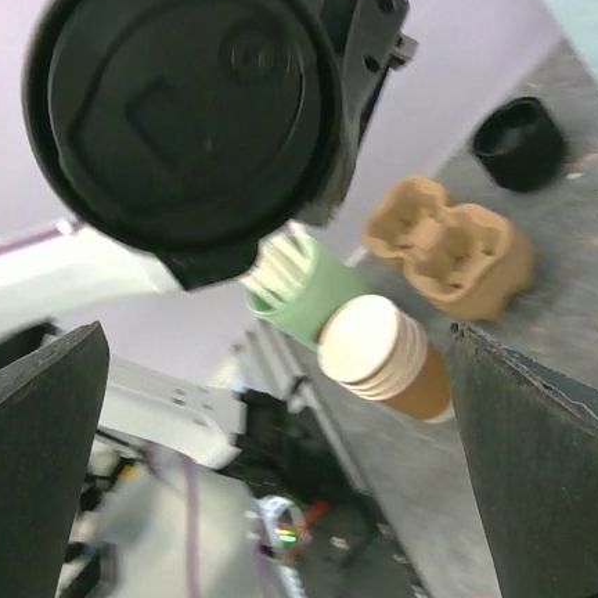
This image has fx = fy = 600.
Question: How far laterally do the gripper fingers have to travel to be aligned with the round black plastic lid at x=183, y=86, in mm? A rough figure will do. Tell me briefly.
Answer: 23 millimeters left, approximately.

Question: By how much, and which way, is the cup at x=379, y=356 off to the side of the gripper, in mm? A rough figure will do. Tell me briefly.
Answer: About 87 millimeters right.

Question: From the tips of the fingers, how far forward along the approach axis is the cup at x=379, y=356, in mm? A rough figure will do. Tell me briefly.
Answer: About 185 millimeters.

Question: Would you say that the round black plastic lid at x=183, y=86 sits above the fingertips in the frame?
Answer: Yes.

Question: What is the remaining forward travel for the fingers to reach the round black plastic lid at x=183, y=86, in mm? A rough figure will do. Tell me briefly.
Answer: It's 51 millimeters.

